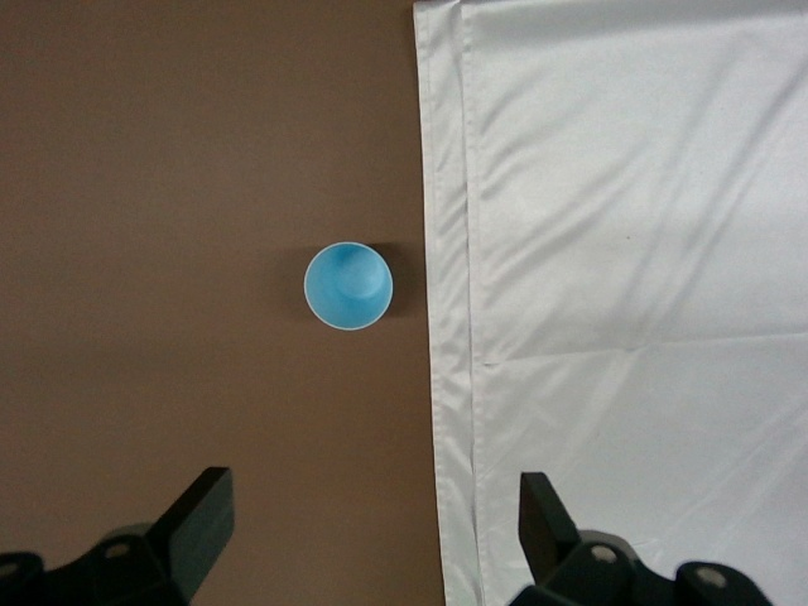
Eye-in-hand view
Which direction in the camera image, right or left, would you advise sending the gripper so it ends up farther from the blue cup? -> right
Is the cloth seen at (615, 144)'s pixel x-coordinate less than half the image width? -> no
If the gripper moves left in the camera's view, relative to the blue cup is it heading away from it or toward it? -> toward it
